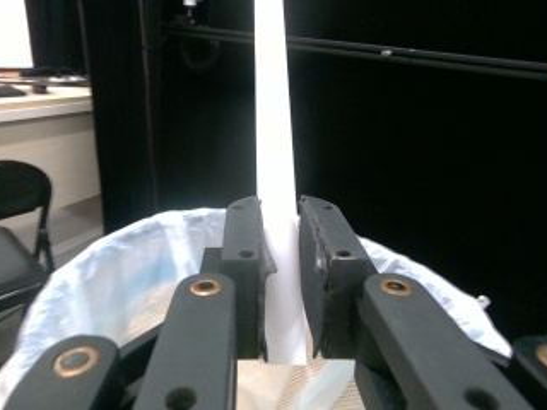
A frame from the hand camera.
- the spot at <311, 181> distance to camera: 140.8 cm
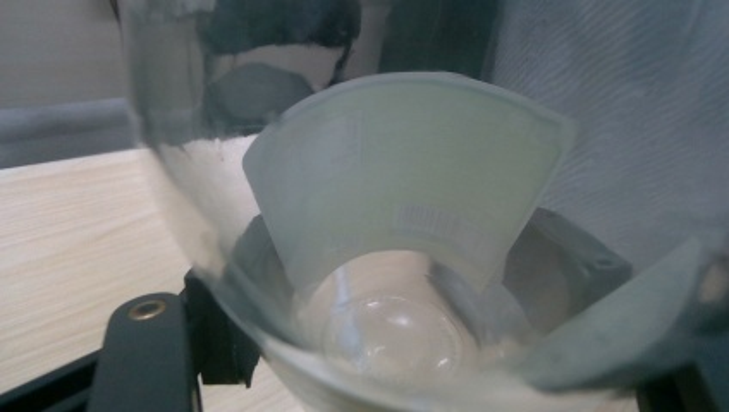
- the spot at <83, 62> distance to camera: 115.2 cm
